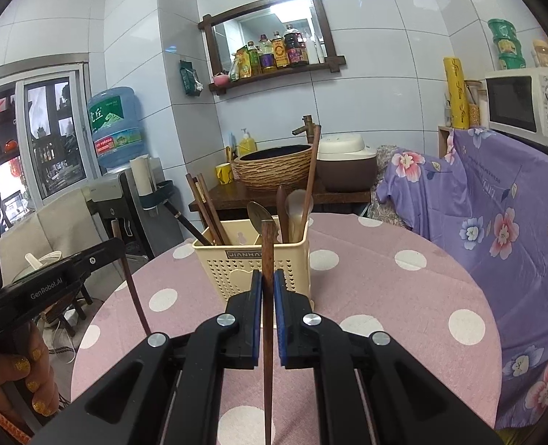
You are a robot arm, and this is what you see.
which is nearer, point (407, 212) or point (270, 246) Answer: Going with point (270, 246).
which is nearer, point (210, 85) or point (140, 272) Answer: Going with point (140, 272).
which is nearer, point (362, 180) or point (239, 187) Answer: Going with point (362, 180).
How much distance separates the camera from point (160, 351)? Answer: 57 mm, roughly.
